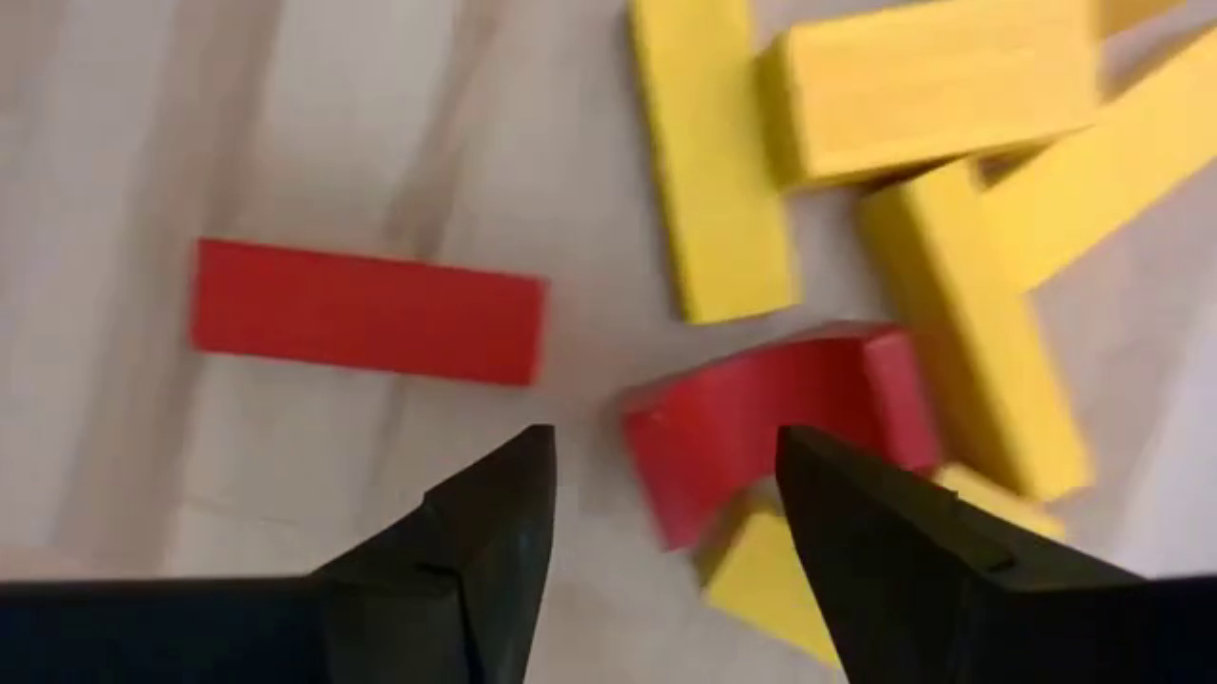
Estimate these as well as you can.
Question: depth of the flat red block at (362, 312)
[metres]
Answer: I'd estimate 0.132 meters.

Question: What width must the gripper clear to close on the flat red block at (362, 312), in metres?
Answer: Looks like 0.023 meters.

Question: real length of the flat red block at (362, 312), in metres?
Answer: around 0.074 meters

Question: Any idea how far the flat red block at (362, 312) is from the red arch-shaped block at (734, 418), in metres?
Answer: Estimated: 0.084 meters.

